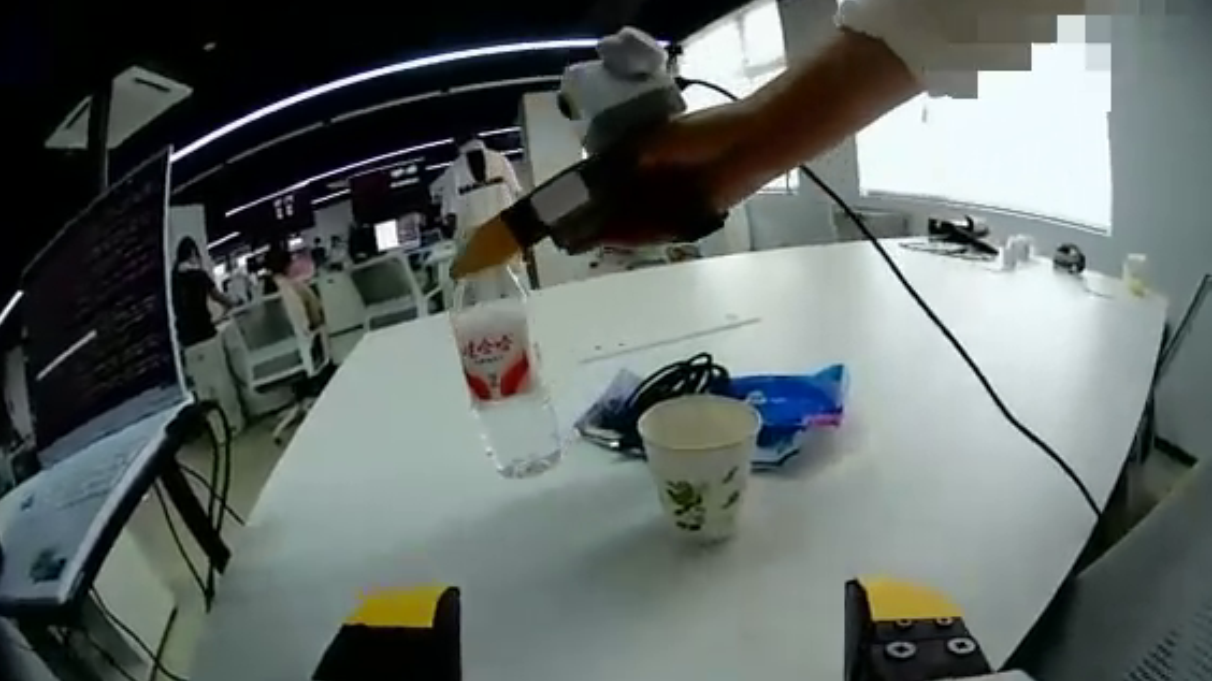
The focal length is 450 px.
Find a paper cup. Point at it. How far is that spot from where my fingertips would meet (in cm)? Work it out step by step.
Where the fingertips would meet: pixel (642, 563), depth ≈ 12.4 cm
Paper cup: pixel (684, 462), depth ≈ 25.3 cm
Forward = object depth - fingertip depth = 25.3 - 12.4 = 12.9 cm
Right of the fingertips ≈ 2.1 cm
Down from the fingertips ≈ -0.9 cm
Straight-line distance = √(forward² + right² + down²) = √(12.9² + 2.1² + (-0.9)²) = 13.1 cm
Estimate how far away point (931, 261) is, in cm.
114.3
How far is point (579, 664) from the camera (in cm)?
20.8
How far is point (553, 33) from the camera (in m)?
3.342
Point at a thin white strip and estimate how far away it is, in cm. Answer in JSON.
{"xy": [549, 44], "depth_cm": 340.4}
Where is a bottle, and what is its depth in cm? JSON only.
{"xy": [512, 402], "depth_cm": 29.8}
